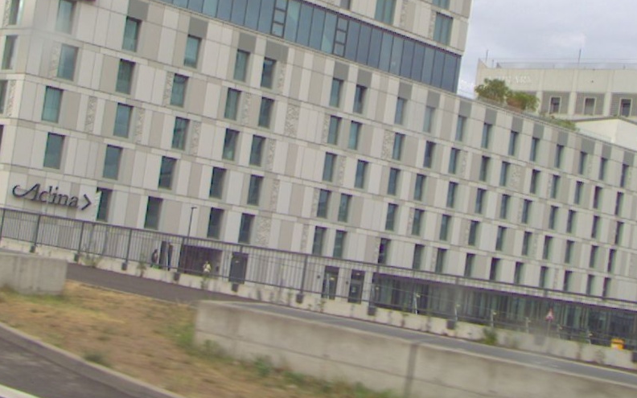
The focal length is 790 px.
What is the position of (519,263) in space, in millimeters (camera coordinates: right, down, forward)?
(19036, 5897, 76460)

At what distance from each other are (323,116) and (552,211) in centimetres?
2849

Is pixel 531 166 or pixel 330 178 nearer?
pixel 330 178

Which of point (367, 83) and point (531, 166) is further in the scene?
point (531, 166)

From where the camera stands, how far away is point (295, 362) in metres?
9.18

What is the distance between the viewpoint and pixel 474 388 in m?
8.16

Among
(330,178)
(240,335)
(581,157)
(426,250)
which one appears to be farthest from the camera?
(581,157)

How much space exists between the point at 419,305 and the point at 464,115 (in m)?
54.4

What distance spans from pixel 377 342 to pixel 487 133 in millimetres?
67275

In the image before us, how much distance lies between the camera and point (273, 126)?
60898mm

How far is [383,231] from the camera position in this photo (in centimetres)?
6691

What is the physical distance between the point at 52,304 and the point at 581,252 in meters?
75.1

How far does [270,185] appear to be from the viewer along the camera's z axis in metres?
60.9

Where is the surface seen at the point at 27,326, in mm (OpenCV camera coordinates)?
(-3414, 1433, 9113)

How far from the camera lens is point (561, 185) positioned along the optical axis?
7887cm

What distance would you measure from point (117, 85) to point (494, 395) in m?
50.1

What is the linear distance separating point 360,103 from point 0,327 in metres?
58.5

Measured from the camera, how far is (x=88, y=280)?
19.7 metres

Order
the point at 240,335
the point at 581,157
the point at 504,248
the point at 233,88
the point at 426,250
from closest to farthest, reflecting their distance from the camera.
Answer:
the point at 240,335
the point at 233,88
the point at 426,250
the point at 504,248
the point at 581,157

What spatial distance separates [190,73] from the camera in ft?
187

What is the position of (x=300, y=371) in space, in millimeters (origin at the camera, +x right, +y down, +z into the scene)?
(-211, 1908, 9088)

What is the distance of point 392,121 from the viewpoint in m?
67.2

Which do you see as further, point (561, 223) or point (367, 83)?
point (561, 223)
